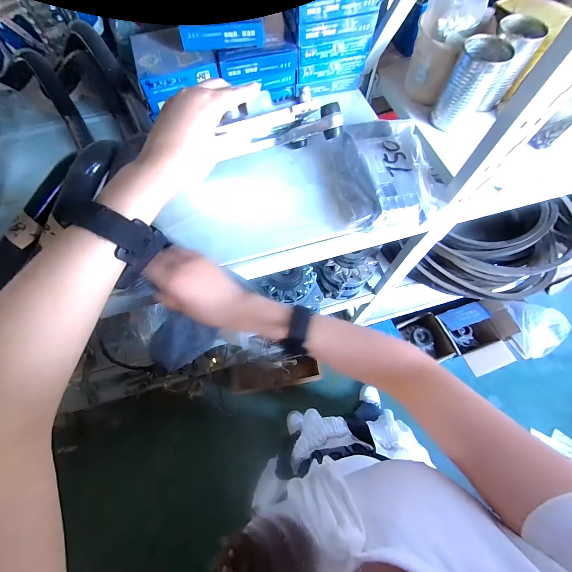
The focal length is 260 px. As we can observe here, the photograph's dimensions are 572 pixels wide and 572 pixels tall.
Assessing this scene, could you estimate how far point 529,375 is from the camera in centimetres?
132.3

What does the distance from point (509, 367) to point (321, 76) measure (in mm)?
1600

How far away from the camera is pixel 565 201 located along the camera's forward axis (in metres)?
0.69

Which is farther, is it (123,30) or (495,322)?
(495,322)

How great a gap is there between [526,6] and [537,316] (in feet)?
3.97

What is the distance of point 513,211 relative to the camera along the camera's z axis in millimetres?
739

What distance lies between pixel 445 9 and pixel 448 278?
52.1 cm

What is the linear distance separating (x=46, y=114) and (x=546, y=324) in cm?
184.4

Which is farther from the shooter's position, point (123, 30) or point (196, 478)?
point (196, 478)

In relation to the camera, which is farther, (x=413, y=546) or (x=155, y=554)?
(x=155, y=554)

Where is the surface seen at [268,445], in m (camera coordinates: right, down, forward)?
(-0.075, 0.698, 1.146)

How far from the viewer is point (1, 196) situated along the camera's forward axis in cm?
43.7

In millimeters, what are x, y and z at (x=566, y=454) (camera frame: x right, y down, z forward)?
(1221, 733, 1142)

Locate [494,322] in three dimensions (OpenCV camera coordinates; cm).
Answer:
(97.2, 17.2, 122.3)

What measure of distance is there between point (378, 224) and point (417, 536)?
336 mm

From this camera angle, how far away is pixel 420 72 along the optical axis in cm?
47.8

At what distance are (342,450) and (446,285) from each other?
20.10 inches

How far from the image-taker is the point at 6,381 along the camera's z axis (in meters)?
0.16

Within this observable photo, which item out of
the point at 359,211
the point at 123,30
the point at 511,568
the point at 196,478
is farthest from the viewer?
the point at 196,478

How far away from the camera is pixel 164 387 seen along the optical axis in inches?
38.48

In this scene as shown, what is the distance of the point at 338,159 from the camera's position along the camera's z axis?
1.431 ft

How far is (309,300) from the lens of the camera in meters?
0.62

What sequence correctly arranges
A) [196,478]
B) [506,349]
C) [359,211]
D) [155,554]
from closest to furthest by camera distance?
[359,211] → [155,554] → [196,478] → [506,349]
